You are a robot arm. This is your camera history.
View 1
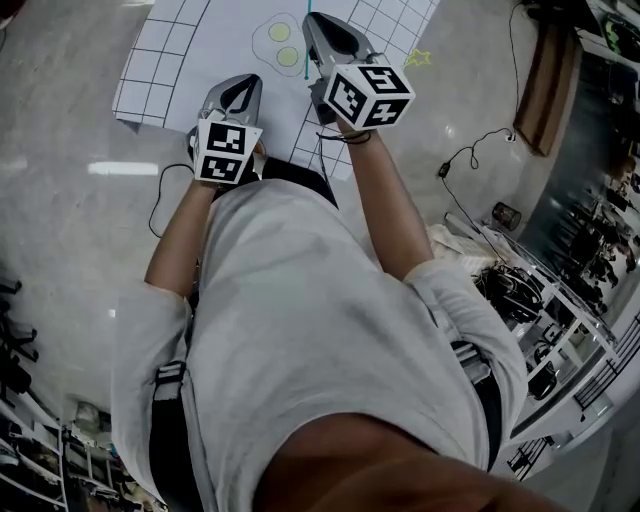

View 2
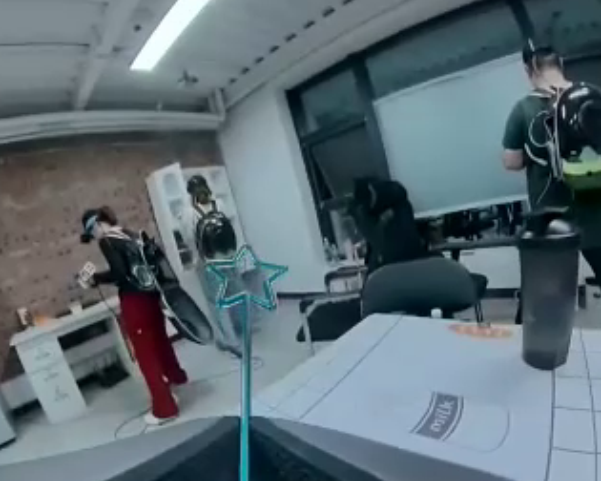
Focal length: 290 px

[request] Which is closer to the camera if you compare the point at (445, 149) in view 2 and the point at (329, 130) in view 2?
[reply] point at (445, 149) in view 2
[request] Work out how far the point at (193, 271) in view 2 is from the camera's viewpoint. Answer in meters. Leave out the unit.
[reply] 2.77
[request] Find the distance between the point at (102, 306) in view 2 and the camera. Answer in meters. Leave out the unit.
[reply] 2.16
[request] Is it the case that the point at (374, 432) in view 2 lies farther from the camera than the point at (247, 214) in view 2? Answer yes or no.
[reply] No.
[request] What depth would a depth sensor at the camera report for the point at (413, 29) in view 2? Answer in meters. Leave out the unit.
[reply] 2.58
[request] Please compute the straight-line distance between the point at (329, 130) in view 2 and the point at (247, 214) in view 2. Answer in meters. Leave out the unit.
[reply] 1.48
